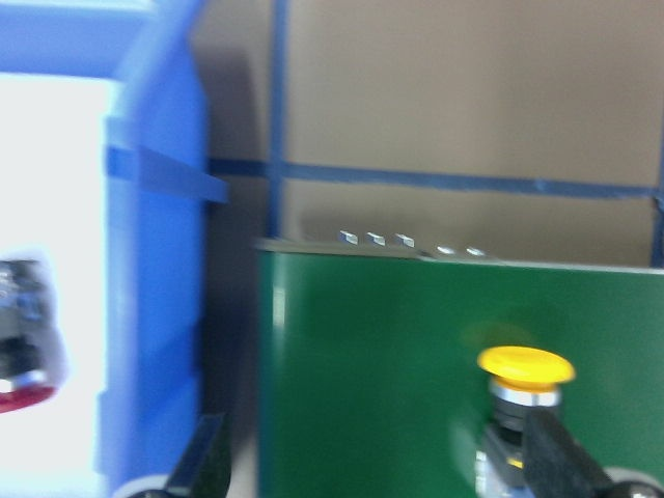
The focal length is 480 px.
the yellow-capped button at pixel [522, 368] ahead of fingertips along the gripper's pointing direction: 6.5 centimetres
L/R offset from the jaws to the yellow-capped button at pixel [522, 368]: right 7.5 centimetres
